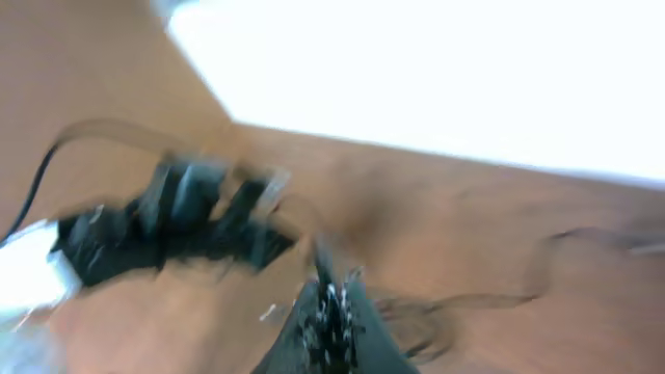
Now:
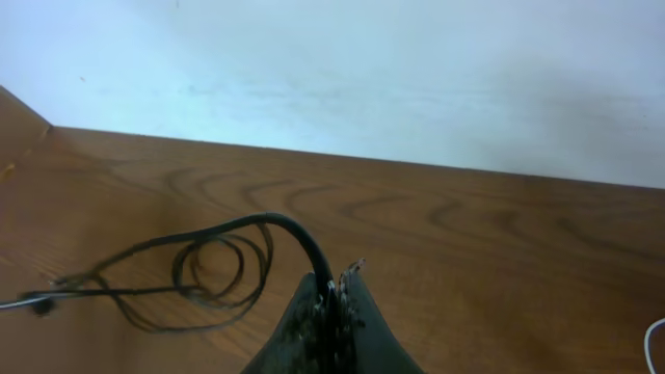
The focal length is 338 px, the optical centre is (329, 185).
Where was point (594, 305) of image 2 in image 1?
out of view
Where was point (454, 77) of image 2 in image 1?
out of view
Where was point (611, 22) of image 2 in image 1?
out of view
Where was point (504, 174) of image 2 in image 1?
out of view
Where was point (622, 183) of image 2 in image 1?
out of view
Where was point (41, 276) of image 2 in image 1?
hidden
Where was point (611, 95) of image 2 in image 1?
out of view
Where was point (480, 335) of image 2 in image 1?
out of view
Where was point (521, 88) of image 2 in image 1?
out of view
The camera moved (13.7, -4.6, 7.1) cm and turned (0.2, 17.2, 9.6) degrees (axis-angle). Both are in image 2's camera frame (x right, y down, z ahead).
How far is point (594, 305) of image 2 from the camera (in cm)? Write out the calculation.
Match in image 1: out of view, so can't triangulate
Depth by eye ≈ 38.4 cm
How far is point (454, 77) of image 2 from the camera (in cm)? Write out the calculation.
Match in image 1: out of view, so can't triangulate
Depth by eye ≈ 39.8 cm
